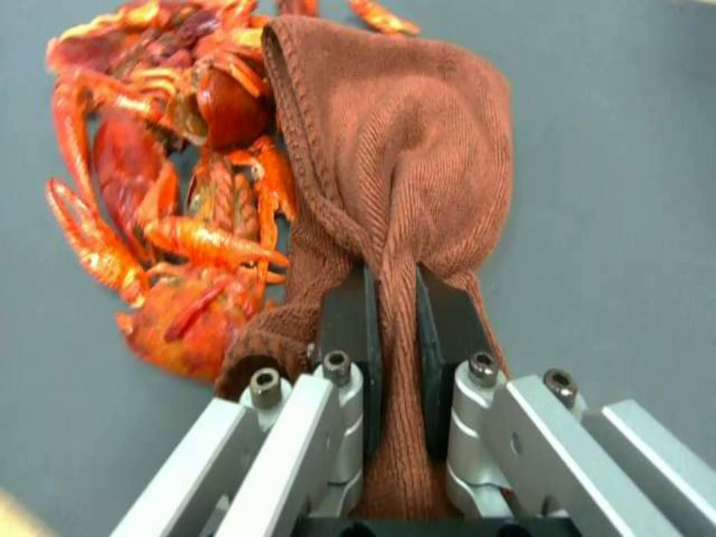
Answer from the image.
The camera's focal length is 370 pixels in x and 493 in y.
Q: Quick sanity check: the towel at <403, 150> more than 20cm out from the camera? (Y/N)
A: N
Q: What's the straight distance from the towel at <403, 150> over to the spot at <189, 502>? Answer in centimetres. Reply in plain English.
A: Straight-line distance, the towel at <403, 150> to the spot at <189, 502>: 11.3cm.
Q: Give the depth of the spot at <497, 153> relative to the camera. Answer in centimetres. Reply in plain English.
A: The spot at <497, 153> has a depth from the camera of 15.0cm.
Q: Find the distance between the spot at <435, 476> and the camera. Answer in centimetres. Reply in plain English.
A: Measured from the camera, the spot at <435, 476> is 9.9cm away.
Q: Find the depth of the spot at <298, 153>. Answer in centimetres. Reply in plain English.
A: Seen from the camera, the spot at <298, 153> lies at a depth of 13.8cm.
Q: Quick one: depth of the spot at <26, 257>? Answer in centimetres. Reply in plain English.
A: The spot at <26, 257> is at a depth of 14.8cm.
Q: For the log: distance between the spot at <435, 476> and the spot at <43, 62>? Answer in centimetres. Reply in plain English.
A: The spot at <435, 476> and the spot at <43, 62> sit about 28.2cm from each other.
